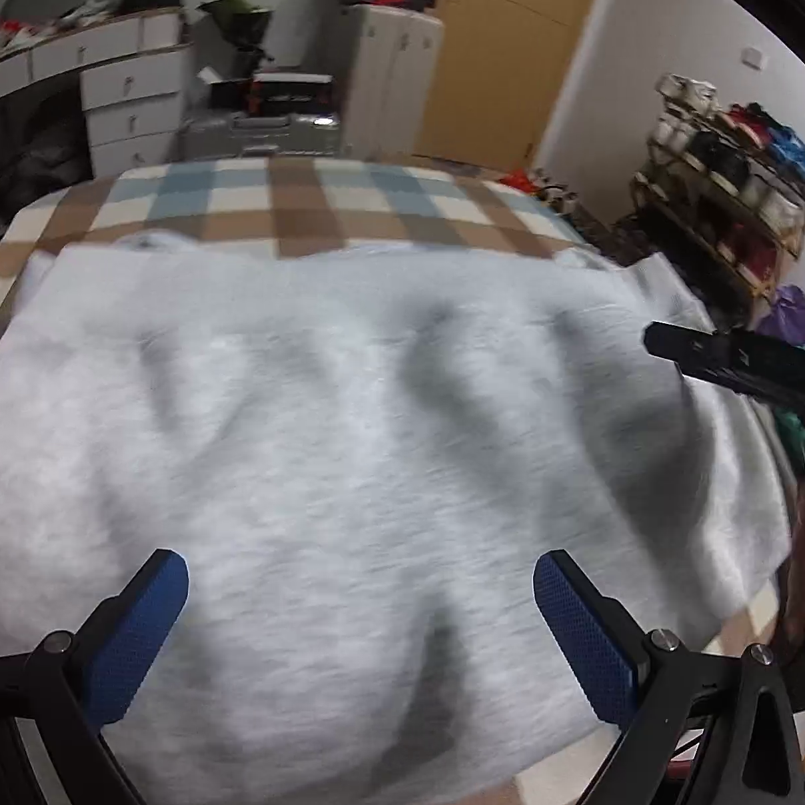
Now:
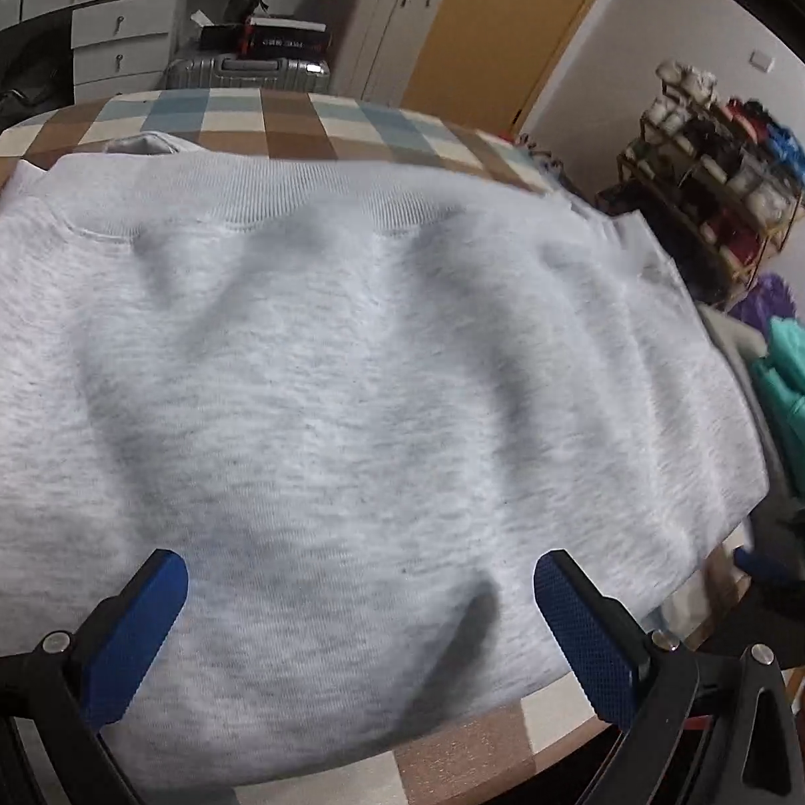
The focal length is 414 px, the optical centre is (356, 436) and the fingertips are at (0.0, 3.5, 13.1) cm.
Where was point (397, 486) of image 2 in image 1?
[387, 607]
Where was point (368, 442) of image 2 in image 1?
[360, 566]
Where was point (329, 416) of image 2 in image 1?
[323, 546]
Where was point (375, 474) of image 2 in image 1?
[365, 596]
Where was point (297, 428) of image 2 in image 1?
[293, 560]
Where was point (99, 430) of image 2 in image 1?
[120, 553]
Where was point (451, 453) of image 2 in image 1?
[441, 574]
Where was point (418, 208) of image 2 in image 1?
[415, 312]
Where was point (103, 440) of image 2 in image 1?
[124, 563]
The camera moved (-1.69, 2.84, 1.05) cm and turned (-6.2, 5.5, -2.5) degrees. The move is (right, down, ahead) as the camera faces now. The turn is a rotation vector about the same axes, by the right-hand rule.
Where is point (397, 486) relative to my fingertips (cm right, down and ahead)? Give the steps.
Same point in image 1: (387, 607)
Lens distortion: too large to triangulate
Depth ≈ 12.5 cm
Right of the camera = (x − centre x) × depth / focal length = (397 − 356) × 12.5 / 414 = 1.2 cm
Down from the camera = (y − centre y) × depth / focal length = (486 − 436) × 12.5 / 414 = 1.5 cm
Offset = (right, down, depth) − fingertips = (1.2, 1.5, 12.5) − (0.0, 3.5, 13.1) = (1.2, -2.0, -0.6) cm
Between the fingers? no
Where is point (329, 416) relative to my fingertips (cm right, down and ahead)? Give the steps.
Same point in image 1: (323, 546)
Lens distortion: small
Corrected for the turn = (323, 546) rotated by (6.2, -5.5, 2.5) degrees = (280, 498)
Parallax in y = 498 − 416 = 82 px
Pixels from centre = 498 − 436 = 62 px
Depth = (focal length × move down − pixels from centre × move ahead) / parallax = (414 × 2.84 − 62 × 1.05) / 82 = (1175.76 − 65.1) / 82 = 1110.66 / 82 = 13.5 cm
Right of the camera = (x − centre x) × depth / focal length = (329 − 356) × 13.5 / 414 = -0.9 cm
Down from the camera = (y − centre y) × depth / focal length = (416 − 436) × 13.5 / 414 = -0.7 cm
Offset = (right, down, depth) − fingertips = (-0.9, -0.7, 13.5) − (0.0, 3.5, 13.1) = (-0.9, -4.2, 0.4) cm
Between the fingers? no
